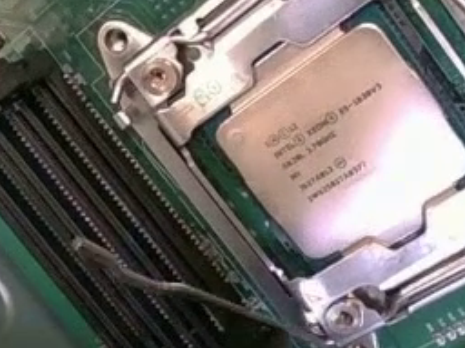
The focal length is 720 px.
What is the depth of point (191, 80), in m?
0.155
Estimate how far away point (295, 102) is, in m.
0.151
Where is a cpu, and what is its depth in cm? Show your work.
Location: (347, 158)
Endpoints: (282, 70), (414, 229)
Span in pixels = sqrt((414 - 282)^2 + (229 - 70)^2) = 207 px
True span ≈ 4.5 cm
Depth = focal length * true span / span in pixels = 720 * 4.5 / 207 = 15.7 cm
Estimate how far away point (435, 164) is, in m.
0.149
